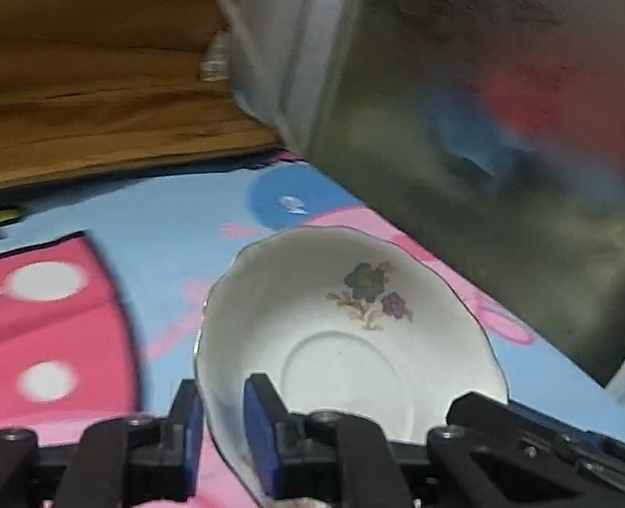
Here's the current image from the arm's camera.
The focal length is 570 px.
From the lens, the brown cushion @ (x=36, y=11) is about 362 millimetres away.
The picture puts the point at (x=447, y=341) at a depth of 196 millimetres.
Comparing how far the point at (x=387, y=374) and the point at (x=426, y=27) are from the camera, the nearer is the point at (x=387, y=374).
The point at (x=204, y=261) is at a depth of 322 millimetres.
The extra depth of the point at (x=28, y=100) over the point at (x=1, y=455) is 313 millimetres.
A string stretched from the brown cushion @ (x=36, y=11) to the point at (x=387, y=374) would measure 363 millimetres.
